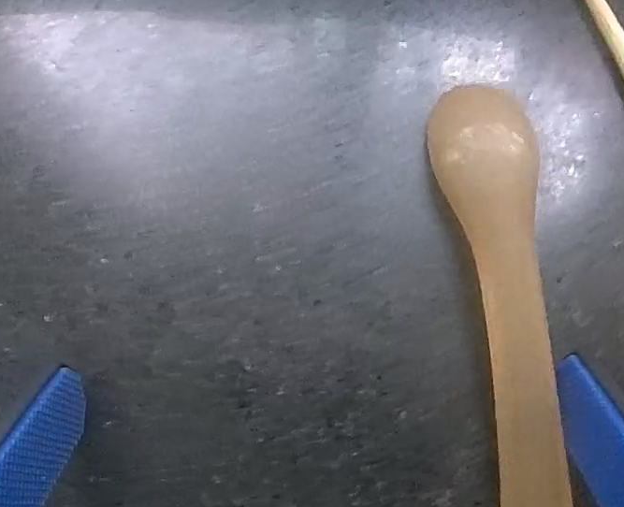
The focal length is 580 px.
The depth at the spot at pixel (486,386) is 4.4 in.
The depth at the wooden spoon at (526,391) is 4.1 in.
The depth at the table at (123,204) is 5.0 in.
The depth at the spot at pixel (548,470) is 3.9 in.
